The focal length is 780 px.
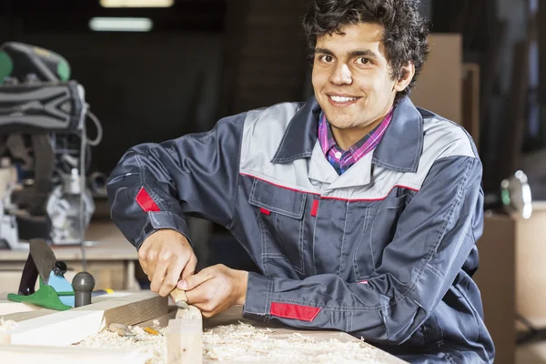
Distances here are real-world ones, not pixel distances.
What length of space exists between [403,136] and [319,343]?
0.58 m

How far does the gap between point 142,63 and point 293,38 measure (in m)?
1.76

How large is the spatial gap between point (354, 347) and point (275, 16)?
5.81 meters

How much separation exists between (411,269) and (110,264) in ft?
4.83

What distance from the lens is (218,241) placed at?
6.27 m

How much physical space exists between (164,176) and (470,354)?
0.79 metres

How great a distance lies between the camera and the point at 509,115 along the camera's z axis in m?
5.84

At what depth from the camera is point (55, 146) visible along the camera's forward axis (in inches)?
117

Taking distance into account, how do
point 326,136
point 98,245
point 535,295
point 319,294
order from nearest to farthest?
point 319,294 → point 326,136 → point 98,245 → point 535,295

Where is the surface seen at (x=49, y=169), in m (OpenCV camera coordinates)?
(-0.83, -0.05, 2.89)

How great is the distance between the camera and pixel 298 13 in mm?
6711

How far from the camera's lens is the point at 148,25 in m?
8.13

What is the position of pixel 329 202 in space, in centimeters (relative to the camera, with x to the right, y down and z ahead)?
(12, 4, 171)

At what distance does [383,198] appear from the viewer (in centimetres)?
168

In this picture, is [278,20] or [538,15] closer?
[538,15]

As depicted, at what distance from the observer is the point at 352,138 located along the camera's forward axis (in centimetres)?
183

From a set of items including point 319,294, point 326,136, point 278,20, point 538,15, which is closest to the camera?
point 319,294

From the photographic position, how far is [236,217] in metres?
1.86

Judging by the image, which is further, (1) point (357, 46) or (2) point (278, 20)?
(2) point (278, 20)

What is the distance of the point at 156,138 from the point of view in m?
7.82

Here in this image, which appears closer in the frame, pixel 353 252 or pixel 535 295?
pixel 353 252

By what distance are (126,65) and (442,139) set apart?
254 inches

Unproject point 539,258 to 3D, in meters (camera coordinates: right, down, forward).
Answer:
(1.36, 0.39, 4.00)
